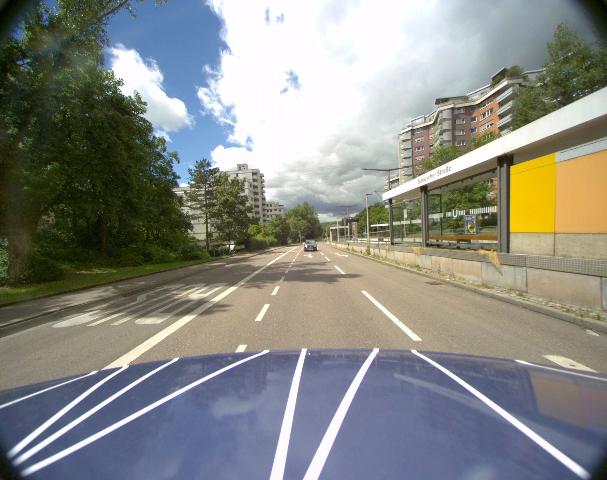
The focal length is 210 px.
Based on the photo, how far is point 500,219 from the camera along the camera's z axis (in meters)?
5.35

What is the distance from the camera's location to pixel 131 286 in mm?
8097

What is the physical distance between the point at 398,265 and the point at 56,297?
12.9m

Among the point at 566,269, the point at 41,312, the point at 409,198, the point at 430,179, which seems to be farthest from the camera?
the point at 409,198

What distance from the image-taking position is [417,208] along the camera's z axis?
173 feet

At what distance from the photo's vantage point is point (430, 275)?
8.00 meters

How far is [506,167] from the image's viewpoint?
5.09 metres

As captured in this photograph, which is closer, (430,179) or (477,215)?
(477,215)

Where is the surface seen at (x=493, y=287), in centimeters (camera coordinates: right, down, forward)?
(496, 118, 561)

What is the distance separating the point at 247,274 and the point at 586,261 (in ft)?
34.8

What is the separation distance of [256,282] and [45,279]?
7900mm

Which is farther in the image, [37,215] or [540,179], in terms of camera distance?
[37,215]

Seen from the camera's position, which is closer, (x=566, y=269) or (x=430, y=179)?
(x=566, y=269)

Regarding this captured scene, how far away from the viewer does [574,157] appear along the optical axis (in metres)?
3.80

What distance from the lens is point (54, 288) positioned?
24.4ft

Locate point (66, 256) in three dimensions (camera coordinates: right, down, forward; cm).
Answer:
(-1416, 86, 1267)

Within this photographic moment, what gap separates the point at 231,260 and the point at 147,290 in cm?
1058

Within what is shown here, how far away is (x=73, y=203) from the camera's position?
9345 mm

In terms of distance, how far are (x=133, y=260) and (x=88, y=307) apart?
11.7 metres

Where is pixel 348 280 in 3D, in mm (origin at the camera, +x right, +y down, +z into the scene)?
(1721, 1481, 8396)

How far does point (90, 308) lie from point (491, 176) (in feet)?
35.8

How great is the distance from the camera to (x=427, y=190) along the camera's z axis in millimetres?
8646

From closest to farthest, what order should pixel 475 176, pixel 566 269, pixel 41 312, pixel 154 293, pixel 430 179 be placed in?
pixel 566 269, pixel 41 312, pixel 475 176, pixel 154 293, pixel 430 179
